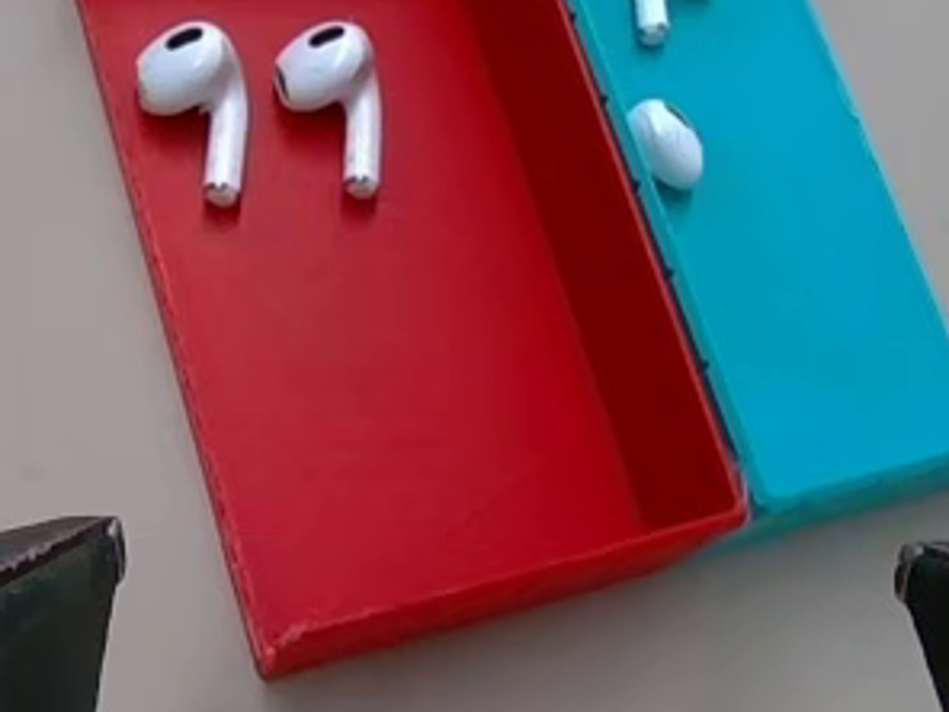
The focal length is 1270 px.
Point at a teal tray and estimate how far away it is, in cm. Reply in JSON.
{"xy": [761, 107], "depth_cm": 25.1}
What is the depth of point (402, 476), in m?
0.215
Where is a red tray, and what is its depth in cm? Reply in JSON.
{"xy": [456, 424], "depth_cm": 22.0}
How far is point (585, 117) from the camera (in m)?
0.209
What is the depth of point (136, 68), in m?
0.223
